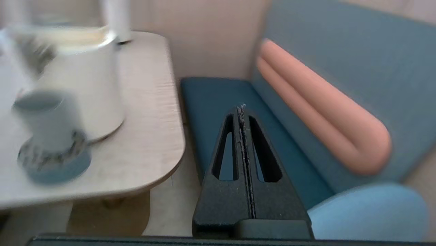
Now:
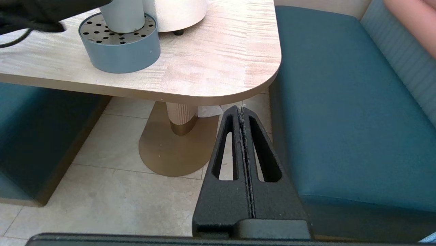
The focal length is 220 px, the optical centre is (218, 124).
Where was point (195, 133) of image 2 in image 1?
[129, 203]
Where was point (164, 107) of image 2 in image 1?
hidden
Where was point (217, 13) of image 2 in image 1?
[133, 112]
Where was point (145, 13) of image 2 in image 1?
[75, 130]
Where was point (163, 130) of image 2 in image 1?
[94, 208]
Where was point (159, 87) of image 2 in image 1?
[95, 189]
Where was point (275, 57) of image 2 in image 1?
[179, 144]
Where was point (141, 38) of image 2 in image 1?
[75, 155]
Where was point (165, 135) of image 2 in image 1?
[96, 213]
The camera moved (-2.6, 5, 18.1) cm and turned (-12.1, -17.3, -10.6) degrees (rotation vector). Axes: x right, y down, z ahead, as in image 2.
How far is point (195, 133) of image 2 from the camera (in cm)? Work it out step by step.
Match in image 1: (129, 203)
Lens distortion: small
With the camera's turn undone = (129, 203) rotated by (12.1, 17.3, 10.6) degrees = (195, 140)
Disparity in y = 140 - 133 = 7 px, too small to triangulate
Depth by eye ≈ 121.1 cm
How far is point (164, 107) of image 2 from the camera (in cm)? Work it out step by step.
Match in image 1: hidden, so can't triangulate
Depth by eye ≈ 131.9 cm
